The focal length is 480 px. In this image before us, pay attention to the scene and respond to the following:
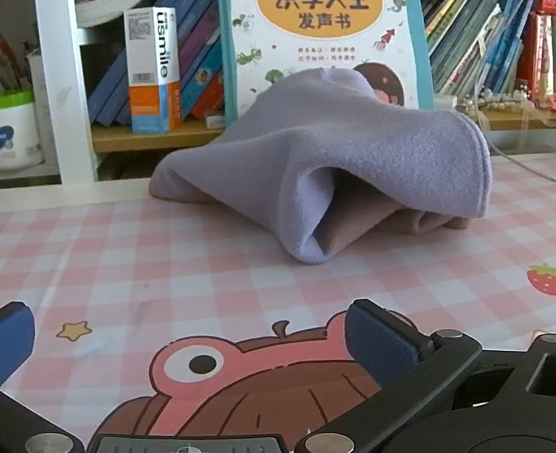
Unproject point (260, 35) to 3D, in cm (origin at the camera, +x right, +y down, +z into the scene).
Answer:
(-1.5, -20.7, 49.4)

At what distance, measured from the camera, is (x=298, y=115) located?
36.3 centimetres

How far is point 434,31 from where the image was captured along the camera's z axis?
0.58 metres

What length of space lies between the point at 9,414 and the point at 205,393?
155mm

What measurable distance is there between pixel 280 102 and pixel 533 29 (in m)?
0.46

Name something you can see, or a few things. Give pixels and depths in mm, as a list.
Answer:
- pink checked tablecloth [93, 253]: 339 mm
- crumpled lilac fleece garment [343, 157]: 266 mm

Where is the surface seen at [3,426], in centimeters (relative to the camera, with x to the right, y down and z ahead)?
(-3.9, 3.1, 5.8)

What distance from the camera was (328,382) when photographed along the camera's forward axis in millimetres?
217

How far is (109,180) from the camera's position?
52.7 cm

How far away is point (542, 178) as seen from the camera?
0.47m

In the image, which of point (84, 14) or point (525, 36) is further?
point (525, 36)

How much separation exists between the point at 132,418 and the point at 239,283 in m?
0.13

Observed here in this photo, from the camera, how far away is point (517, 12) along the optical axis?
1.932 ft

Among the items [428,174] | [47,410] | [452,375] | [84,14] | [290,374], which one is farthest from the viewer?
[84,14]

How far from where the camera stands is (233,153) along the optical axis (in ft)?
1.13

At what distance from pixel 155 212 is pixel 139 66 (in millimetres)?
186

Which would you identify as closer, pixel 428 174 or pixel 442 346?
pixel 442 346

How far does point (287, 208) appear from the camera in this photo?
0.959 ft
